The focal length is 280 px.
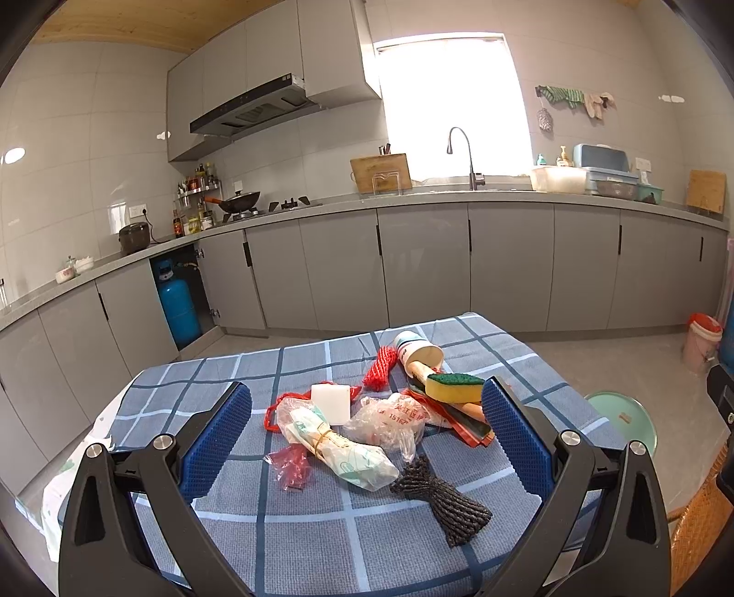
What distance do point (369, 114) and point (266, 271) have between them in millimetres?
1228

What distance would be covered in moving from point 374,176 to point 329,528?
1.726 m

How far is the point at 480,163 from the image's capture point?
1517 mm

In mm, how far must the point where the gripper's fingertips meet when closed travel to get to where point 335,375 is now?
393

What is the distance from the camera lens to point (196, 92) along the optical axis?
147.1 centimetres

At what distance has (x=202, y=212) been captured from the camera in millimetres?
2089

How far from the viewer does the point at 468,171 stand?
1.548 metres

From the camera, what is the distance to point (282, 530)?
0.226m

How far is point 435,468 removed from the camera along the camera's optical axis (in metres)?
0.295

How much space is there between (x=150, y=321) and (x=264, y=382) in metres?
1.325

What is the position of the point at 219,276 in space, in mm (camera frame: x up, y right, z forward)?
(167, -964, 1728)

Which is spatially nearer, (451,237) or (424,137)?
(451,237)

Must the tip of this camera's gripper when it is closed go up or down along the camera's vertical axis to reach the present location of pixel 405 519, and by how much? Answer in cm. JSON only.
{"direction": "down", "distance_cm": 19.6}

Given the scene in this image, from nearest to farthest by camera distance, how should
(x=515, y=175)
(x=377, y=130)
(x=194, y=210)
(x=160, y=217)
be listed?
(x=515, y=175) < (x=377, y=130) < (x=160, y=217) < (x=194, y=210)

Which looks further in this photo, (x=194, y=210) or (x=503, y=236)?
(x=194, y=210)

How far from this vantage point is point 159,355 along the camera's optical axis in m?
1.368

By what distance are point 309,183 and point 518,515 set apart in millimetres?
2073

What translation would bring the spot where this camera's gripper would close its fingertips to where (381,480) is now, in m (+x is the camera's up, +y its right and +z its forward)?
(-0.152, 0.019, 0.123)

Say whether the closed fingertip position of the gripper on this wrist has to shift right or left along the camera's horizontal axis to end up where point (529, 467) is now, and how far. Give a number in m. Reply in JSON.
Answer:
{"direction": "right", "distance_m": 0.052}

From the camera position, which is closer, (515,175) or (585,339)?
(585,339)

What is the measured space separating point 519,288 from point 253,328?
1.623 meters

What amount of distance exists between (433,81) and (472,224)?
109.7 cm

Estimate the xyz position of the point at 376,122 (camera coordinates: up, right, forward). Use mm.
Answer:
(1173, 87, 1600)

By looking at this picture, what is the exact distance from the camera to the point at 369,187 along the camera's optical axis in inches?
65.93

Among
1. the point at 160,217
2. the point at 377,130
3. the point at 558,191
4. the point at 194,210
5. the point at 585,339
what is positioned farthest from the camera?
the point at 194,210

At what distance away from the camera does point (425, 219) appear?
1239 millimetres

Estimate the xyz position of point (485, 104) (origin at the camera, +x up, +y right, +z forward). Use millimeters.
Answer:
(1246, 772, 1353)
